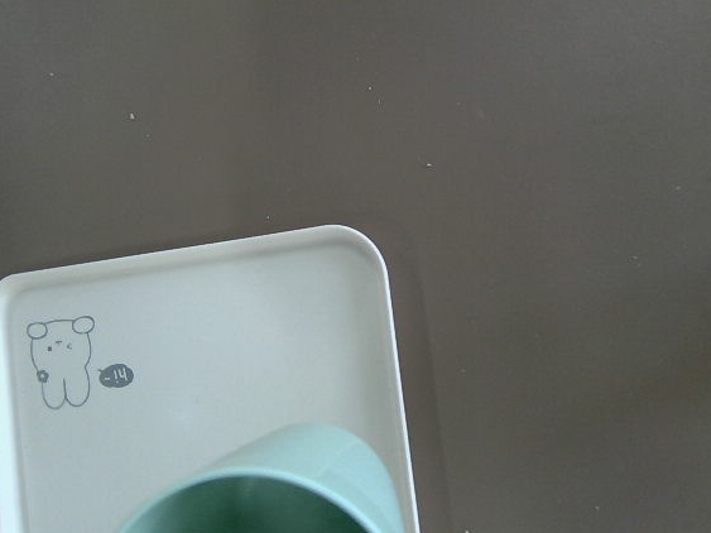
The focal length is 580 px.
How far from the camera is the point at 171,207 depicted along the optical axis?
39.7 cm

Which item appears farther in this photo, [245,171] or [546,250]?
[245,171]

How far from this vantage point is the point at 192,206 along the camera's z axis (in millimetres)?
392

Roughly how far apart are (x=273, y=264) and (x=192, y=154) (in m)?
0.096

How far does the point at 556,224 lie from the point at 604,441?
12.1cm

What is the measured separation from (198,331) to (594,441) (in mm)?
249

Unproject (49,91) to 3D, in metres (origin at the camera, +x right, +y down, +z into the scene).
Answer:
(-0.225, -0.129, 0.429)

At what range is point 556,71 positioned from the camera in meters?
0.327

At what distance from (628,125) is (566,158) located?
0.036m

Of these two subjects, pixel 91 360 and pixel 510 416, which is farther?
pixel 91 360

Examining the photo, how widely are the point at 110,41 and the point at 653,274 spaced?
386mm

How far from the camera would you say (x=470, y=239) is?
1.113 feet

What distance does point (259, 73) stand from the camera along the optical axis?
1.248ft

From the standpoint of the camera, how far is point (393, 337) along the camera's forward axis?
346 millimetres

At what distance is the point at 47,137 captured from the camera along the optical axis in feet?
1.407

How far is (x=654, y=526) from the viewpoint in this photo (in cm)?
30.8

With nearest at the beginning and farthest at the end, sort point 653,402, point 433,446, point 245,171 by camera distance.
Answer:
point 653,402 → point 433,446 → point 245,171

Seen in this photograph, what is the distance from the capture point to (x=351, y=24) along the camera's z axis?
36.3cm

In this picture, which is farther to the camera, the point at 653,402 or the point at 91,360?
the point at 91,360

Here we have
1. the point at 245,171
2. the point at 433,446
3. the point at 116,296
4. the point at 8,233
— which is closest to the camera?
the point at 433,446

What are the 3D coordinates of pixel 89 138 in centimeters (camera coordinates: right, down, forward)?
(-19.1, -9.2, 41.8)

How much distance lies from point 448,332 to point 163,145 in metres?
0.230

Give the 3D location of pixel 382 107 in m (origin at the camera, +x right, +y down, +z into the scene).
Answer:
(0.016, -0.097, 0.356)
